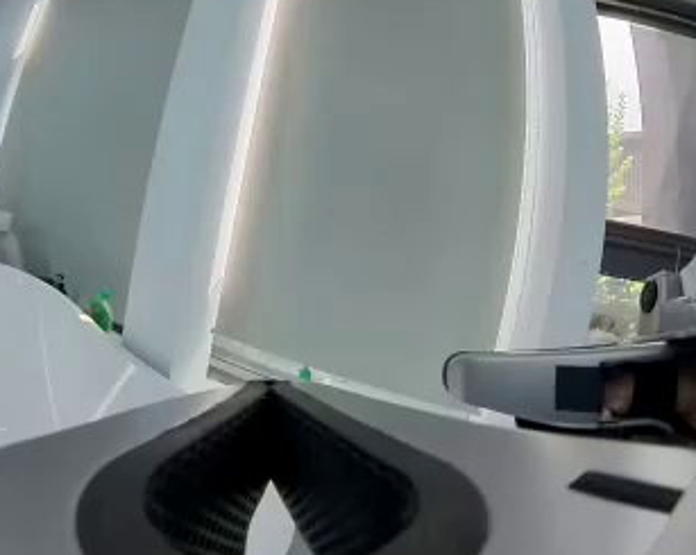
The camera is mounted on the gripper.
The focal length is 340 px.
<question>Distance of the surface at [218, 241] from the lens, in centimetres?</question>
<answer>92.8 centimetres</answer>
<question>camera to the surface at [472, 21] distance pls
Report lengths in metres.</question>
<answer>0.801 metres</answer>
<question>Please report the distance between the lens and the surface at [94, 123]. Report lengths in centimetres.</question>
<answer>106.6 centimetres</answer>
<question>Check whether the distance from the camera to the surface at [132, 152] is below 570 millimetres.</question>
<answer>nope</answer>
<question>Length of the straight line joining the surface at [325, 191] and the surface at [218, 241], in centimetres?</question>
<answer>33.9 centimetres</answer>
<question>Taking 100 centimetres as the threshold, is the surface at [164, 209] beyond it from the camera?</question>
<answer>nope</answer>
